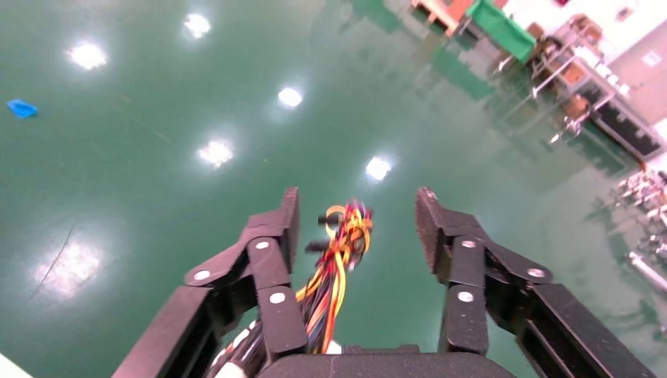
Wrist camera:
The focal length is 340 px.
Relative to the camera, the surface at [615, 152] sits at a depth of 675 cm.
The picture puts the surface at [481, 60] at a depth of 530 cm.
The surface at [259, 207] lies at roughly 145 cm from the camera.
